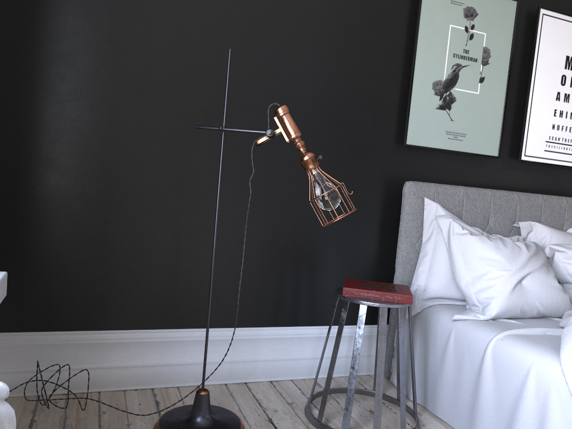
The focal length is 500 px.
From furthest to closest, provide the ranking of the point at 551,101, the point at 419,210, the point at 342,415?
1. the point at 551,101
2. the point at 419,210
3. the point at 342,415

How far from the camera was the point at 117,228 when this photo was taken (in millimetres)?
2661

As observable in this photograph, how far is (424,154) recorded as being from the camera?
10.8ft

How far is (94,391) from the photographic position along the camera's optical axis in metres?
2.67

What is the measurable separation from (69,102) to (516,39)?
2.95 meters

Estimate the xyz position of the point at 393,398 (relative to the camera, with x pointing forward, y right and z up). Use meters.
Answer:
(2.86, 0.62, -1.00)

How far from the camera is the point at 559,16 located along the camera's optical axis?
351cm

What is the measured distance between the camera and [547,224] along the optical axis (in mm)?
3520

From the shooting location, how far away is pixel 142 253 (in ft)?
8.93

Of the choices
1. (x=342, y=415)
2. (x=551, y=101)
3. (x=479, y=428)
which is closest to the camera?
(x=479, y=428)

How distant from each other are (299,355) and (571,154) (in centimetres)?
251

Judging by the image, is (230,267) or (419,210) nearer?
(230,267)

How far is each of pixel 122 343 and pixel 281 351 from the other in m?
0.95

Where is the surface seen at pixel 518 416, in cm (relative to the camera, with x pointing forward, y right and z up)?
(220, 103, -85)

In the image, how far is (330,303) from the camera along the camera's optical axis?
10.4ft

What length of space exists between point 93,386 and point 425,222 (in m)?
2.15

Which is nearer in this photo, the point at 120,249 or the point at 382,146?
the point at 120,249

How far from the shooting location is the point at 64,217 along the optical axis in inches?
101

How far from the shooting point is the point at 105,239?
2.65m

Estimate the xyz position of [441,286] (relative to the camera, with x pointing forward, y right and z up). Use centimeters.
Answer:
(294, 92, -37)

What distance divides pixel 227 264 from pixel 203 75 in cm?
108

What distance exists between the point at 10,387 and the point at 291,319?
156 cm
